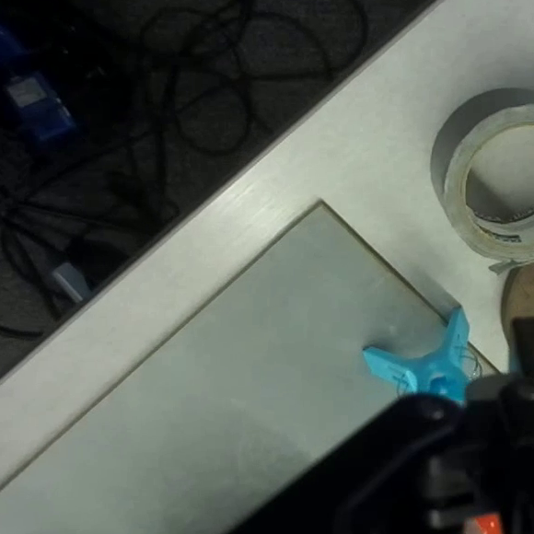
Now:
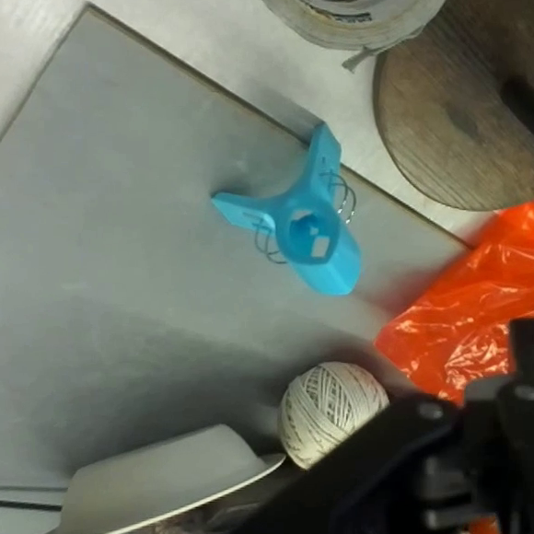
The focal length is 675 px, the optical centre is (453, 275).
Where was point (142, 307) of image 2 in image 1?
[282, 429]
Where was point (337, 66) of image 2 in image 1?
[484, 268]
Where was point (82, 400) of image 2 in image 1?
[209, 500]
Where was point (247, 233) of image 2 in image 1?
[385, 383]
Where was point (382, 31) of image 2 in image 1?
[527, 251]
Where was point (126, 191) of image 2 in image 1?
[302, 335]
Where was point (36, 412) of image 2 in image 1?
[171, 503]
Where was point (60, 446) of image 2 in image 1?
out of view
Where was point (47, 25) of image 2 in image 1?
[289, 211]
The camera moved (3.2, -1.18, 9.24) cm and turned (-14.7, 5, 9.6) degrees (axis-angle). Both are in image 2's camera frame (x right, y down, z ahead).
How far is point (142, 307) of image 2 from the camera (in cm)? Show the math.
In image 1: (282, 429)
Lens distortion: small
Corrected for the turn = (282, 429) rotated by (14.7, -5, -9.6) degrees = (238, 286)
Disparity in x = 238 - 142 = 96 px
Pixels from centre = 238 - 453 = -215 px
Depth = (focal length * move right - pixels from centre * move ahead) / disparity = (675 * 3.2 - (-215) * 9.24) / 96 = (2160 - (-1986.6)) / 96 = 4146.6 / 96 = 43.2 cm
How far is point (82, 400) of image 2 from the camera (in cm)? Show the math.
In image 1: (209, 500)
Lens distortion: small
Corrected for the turn = (209, 500) rotated by (14.7, -5, -9.6) degrees = (183, 365)
Disparity in x = 183 - 82 = 101 px
Pixels from centre = 183 - 453 = -270 px
Depth = (focal length * move right - pixels from centre * move ahead) / disparity = (675 * 3.2 - (-270) * 9.24) / 101 = (2160 - (-2494.8)) / 101 = 4654.8 / 101 = 46.1 cm
